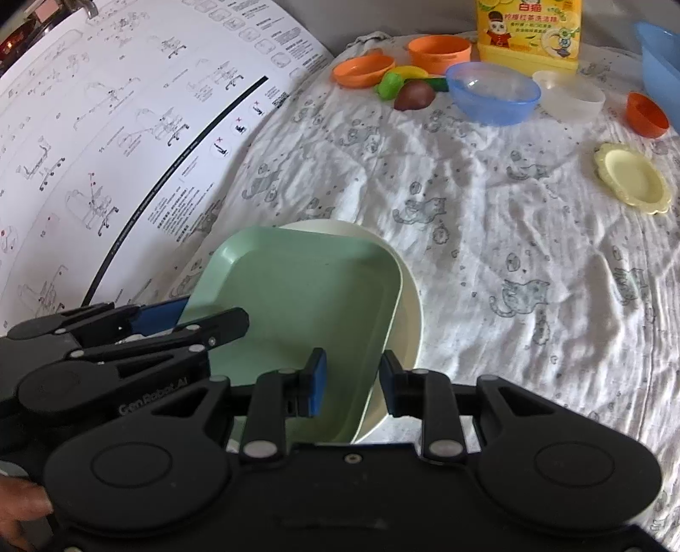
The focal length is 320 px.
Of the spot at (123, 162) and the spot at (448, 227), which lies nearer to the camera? the spot at (448, 227)
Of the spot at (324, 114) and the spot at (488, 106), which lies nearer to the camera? the spot at (488, 106)
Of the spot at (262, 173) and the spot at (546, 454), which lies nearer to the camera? the spot at (546, 454)
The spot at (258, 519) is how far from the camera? 3.8cm
